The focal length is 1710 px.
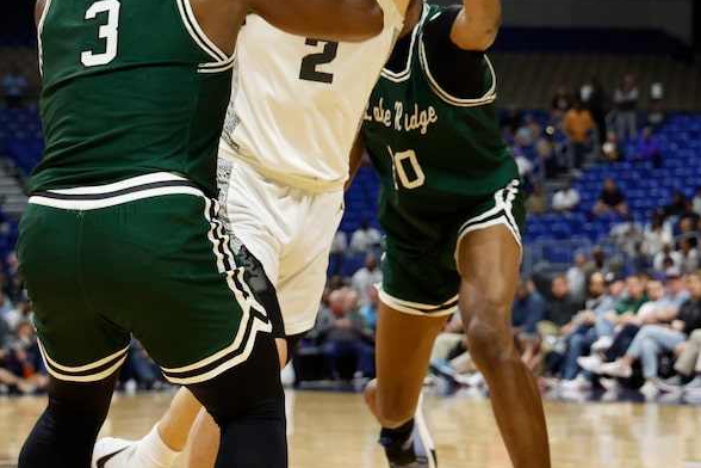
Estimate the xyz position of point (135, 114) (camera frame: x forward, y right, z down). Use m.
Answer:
(4.00, -0.51, -0.28)

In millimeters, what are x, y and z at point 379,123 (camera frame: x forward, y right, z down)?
(6032, 103, -390)

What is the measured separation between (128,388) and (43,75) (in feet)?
49.7

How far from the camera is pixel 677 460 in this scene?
9.95m

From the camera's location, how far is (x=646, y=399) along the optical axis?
639 inches

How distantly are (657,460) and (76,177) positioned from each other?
657cm

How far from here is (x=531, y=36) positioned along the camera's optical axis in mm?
34064

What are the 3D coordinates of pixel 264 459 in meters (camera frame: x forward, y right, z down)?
(3.96, -0.20, 0.52)

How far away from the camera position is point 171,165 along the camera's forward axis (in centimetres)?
400

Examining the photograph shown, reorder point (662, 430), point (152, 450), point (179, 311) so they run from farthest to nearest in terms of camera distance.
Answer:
point (662, 430)
point (152, 450)
point (179, 311)

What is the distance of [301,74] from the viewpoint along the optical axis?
4972mm

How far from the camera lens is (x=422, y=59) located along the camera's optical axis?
593 cm

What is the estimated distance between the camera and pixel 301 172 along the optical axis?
16.3 ft

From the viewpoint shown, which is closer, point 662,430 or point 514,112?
point 662,430

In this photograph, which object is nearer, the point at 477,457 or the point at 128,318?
the point at 128,318

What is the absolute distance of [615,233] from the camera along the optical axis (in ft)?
71.3

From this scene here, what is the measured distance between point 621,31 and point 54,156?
31.8m

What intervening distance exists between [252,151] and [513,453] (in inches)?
53.3

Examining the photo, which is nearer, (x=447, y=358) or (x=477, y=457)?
(x=477, y=457)

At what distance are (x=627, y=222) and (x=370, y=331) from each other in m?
4.42

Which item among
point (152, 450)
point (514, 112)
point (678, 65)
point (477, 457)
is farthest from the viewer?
point (678, 65)

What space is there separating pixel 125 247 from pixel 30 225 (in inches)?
11.5

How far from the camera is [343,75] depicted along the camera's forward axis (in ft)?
16.3
